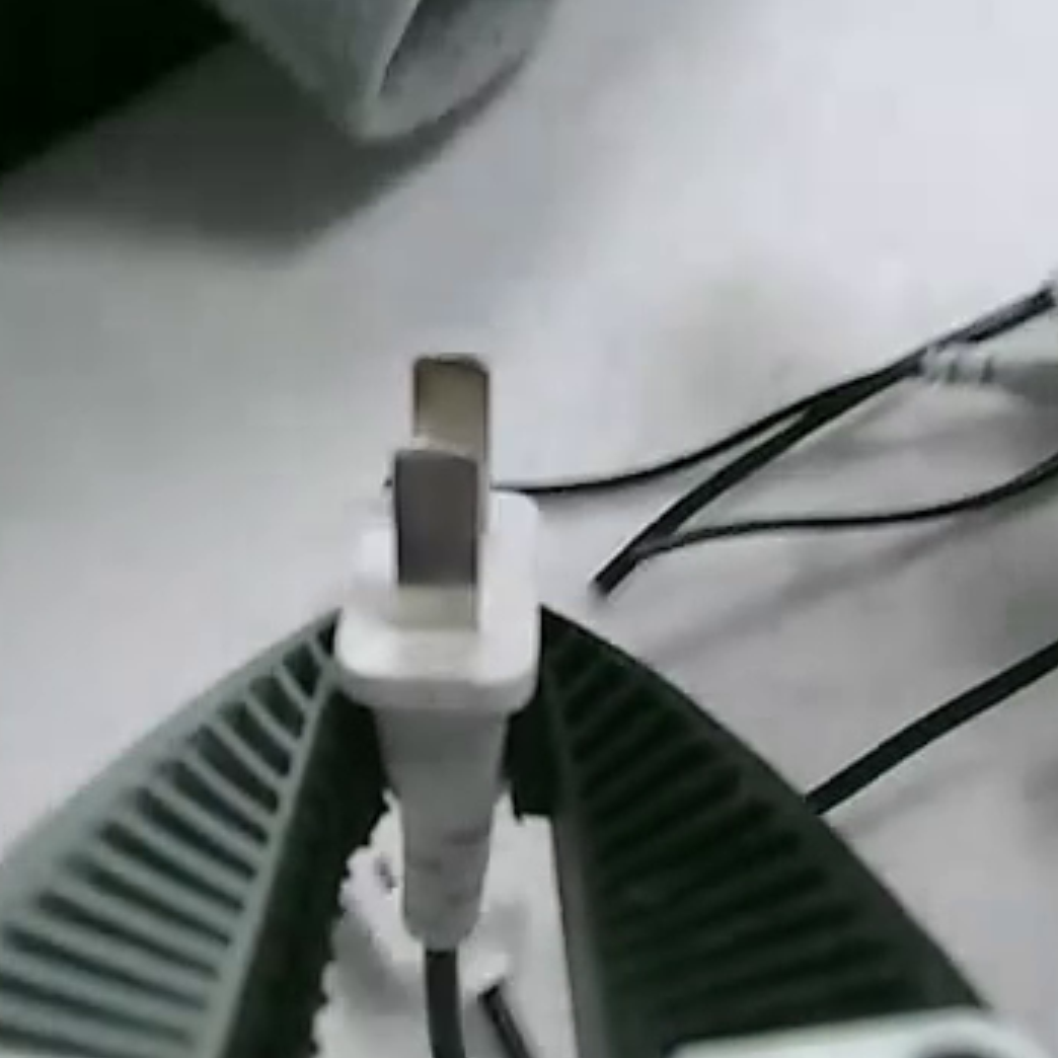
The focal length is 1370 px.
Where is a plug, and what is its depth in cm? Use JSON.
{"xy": [439, 633], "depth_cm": 11.4}
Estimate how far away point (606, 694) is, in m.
0.114
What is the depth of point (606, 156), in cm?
34.1
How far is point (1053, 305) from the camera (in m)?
0.291
